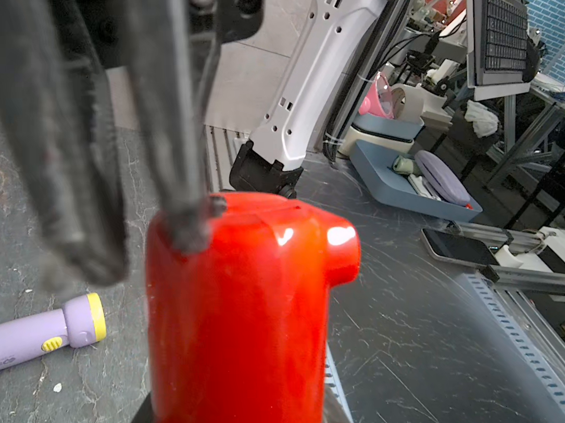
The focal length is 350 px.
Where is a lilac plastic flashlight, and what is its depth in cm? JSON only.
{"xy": [18, 341], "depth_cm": 31.3}
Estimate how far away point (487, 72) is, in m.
0.605
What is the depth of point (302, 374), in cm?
6.2
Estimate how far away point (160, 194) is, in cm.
5.5
